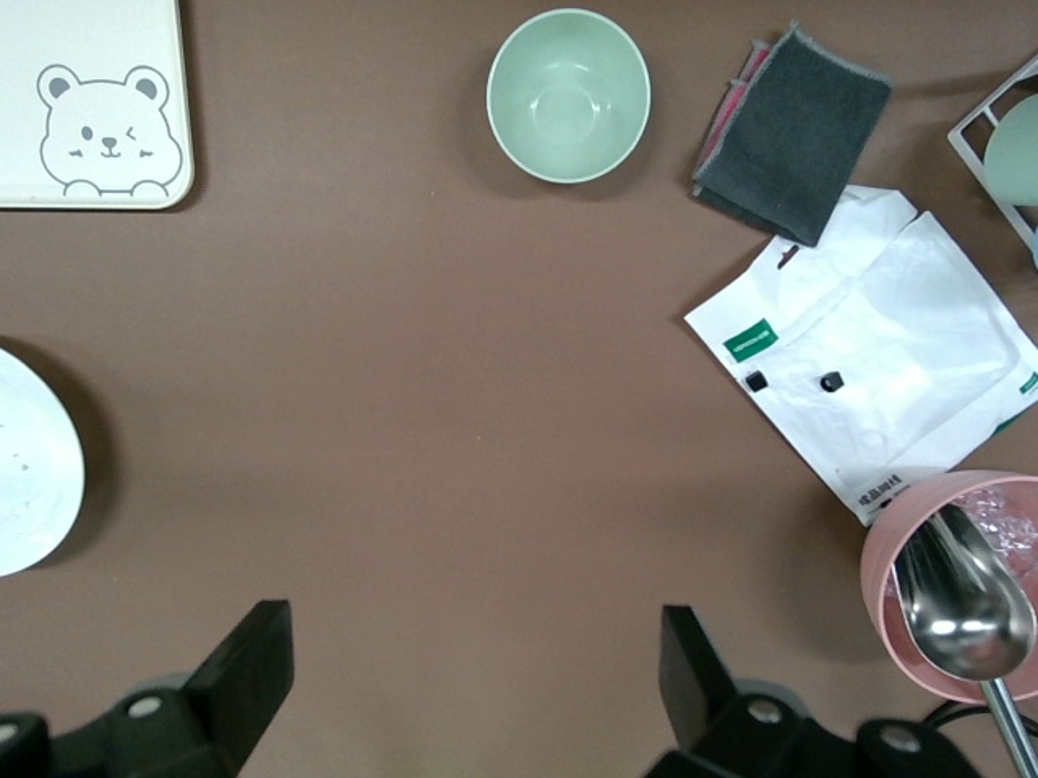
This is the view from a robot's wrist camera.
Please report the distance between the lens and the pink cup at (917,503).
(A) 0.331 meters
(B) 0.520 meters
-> B
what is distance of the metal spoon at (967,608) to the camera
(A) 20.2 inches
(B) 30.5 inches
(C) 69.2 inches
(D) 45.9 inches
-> A
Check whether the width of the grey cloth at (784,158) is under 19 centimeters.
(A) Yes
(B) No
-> A
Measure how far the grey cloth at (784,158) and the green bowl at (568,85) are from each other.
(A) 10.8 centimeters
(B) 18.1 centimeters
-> B
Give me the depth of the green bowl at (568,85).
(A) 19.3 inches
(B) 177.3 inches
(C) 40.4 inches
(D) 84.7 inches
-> A
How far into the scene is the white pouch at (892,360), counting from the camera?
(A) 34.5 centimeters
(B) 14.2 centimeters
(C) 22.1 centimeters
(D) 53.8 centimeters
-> D
